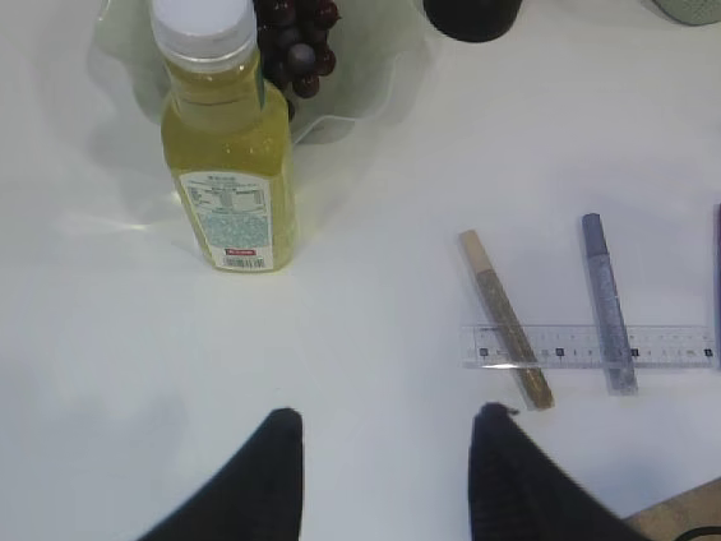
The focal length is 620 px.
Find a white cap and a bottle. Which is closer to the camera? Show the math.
White cap: pixel (203, 35), depth: about 24.0 cm
Bottle: pixel (226, 124), depth: about 28.6 cm
Compare the depths: 24.0 < 28.6
Closer to the camera: white cap
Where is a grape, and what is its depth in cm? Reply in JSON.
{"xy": [305, 86], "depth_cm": 42.4}
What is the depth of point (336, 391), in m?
0.40
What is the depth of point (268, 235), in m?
0.37
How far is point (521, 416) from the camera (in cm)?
40.0
